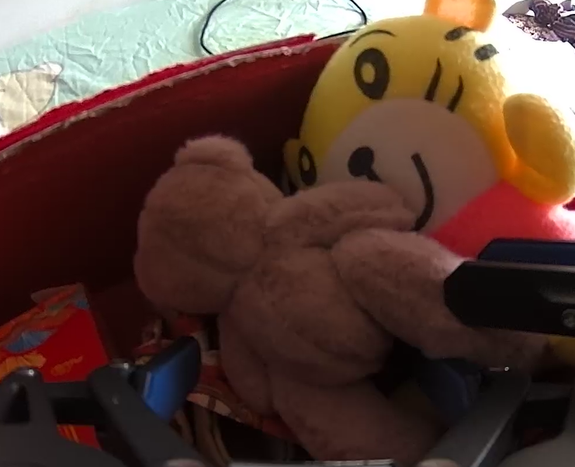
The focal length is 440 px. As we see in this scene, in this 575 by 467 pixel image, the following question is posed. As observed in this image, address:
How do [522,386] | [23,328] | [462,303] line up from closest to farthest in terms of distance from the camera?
1. [522,386]
2. [462,303]
3. [23,328]

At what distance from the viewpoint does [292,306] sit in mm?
137

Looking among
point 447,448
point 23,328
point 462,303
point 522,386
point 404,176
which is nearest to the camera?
point 447,448

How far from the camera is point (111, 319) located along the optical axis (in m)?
0.212

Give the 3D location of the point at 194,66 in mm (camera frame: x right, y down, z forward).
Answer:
(-41, -72, 176)

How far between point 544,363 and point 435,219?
2.50 inches

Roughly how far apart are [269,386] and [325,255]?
0.172ft

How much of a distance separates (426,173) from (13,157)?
0.530 ft

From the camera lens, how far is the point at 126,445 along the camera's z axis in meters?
0.066

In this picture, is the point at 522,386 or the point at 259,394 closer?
the point at 522,386

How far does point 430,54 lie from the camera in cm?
13.6

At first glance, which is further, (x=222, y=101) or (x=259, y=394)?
(x=222, y=101)

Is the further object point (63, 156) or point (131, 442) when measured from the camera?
point (63, 156)

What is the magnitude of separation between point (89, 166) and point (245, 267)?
0.087m

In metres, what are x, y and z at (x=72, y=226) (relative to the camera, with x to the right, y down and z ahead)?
(-0.103, -0.003, 0.190)

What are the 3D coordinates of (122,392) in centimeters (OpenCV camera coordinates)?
(-3.7, 3.5, 8.6)

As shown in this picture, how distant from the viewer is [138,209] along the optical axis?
0.203 metres

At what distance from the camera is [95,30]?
0.454 meters

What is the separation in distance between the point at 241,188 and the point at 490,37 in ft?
0.361

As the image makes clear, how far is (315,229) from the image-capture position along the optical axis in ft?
0.479

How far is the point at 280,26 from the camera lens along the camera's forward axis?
1.511 feet

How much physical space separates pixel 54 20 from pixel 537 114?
0.565 metres

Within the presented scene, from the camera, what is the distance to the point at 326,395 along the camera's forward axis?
0.456 ft
